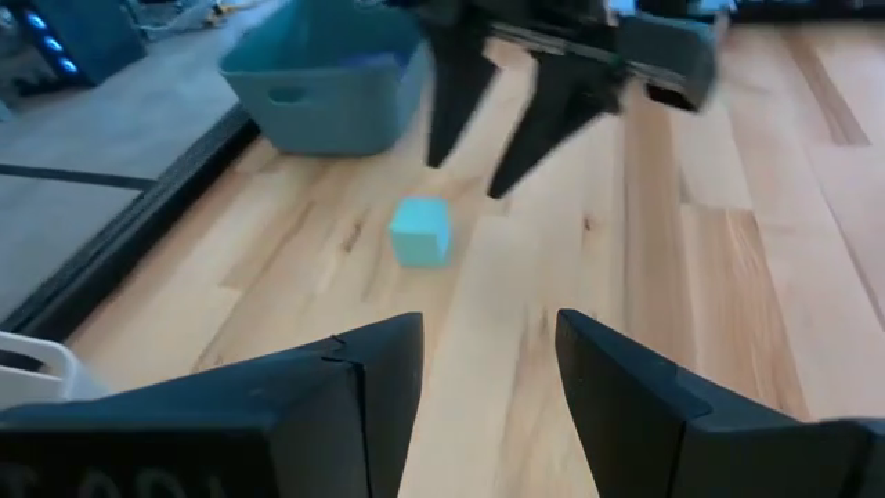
Question: I need to line up with the little cyan cube. How far sideways? Answer in inches. Answer in a sentence.
Answer: Measured left/right from the fingertips, the little cyan cube sits 1.1 inches to the left.

Question: What's the lateral misalignment of the teal bin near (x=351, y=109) relative to the jaws? Answer in inches. Answer in a sentence.
Answer: To line the gripper up with the teal bin, it needs to move 3.2 inches to the left.

Question: If we only count the gripper's forward direction, how far is the little cyan cube from the fingertips? Answer in inches. Answer in a sentence.
Answer: Along where the gripper points, the separation between its tips and the little cyan cube is 6.2 inches.

